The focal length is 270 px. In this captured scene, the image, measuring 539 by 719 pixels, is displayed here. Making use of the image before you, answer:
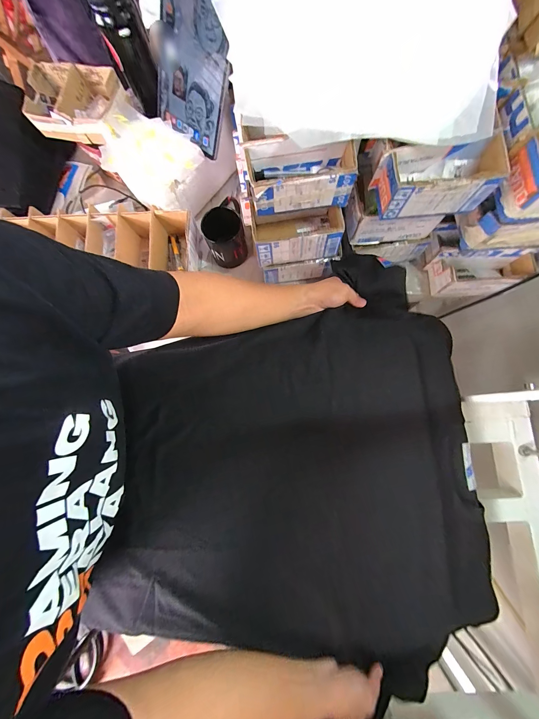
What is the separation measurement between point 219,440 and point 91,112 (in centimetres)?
71.6

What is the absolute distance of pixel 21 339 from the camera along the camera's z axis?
0.19 metres

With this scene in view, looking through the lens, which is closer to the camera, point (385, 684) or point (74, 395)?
point (74, 395)

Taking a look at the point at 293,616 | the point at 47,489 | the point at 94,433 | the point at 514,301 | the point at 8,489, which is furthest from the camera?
the point at 514,301

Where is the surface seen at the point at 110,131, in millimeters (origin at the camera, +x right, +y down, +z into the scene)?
(-326, -468, 552)

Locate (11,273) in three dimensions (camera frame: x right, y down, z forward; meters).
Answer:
(-0.173, -0.058, 0.180)

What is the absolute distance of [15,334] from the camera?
0.613ft

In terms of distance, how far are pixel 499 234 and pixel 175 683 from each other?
77.0 cm

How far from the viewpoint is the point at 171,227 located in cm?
59.6

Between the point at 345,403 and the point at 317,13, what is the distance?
0.68 m

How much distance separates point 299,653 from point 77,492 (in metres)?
0.37

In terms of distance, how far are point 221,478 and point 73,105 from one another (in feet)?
2.68

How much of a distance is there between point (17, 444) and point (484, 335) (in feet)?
2.95

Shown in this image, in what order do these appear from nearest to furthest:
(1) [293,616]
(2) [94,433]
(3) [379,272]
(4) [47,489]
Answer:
(4) [47,489]
(2) [94,433]
(1) [293,616]
(3) [379,272]

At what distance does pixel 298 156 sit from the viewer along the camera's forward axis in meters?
0.41

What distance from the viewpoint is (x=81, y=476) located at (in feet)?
0.90

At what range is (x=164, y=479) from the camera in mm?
417

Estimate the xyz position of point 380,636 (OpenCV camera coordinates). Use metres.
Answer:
(0.157, 0.390, 0.378)

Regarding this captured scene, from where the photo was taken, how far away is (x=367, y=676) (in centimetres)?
37.4

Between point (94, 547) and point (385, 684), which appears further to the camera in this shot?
point (385, 684)

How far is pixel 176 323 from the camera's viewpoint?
35.1cm

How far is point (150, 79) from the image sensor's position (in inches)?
24.45

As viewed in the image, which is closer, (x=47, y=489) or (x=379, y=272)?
(x=47, y=489)
